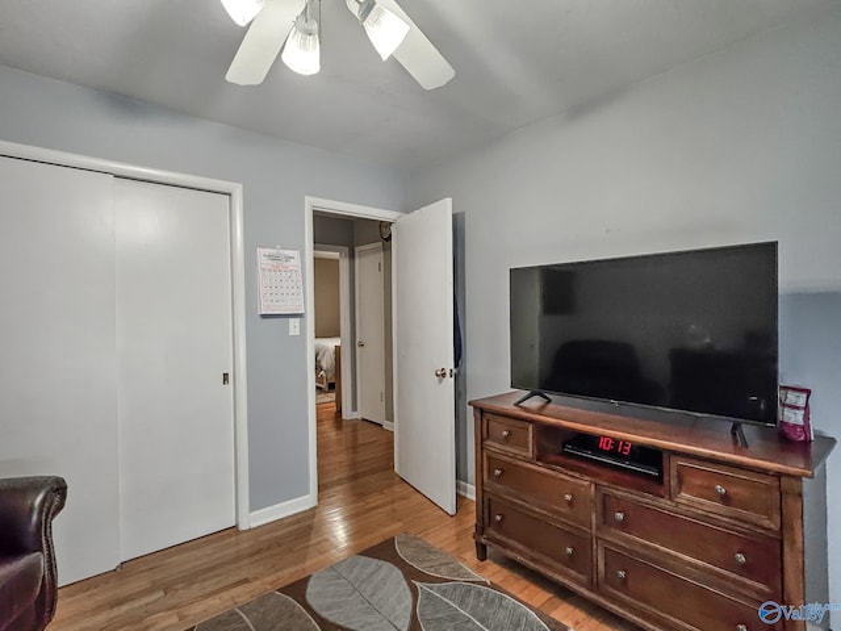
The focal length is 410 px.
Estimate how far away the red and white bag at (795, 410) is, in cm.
144.7
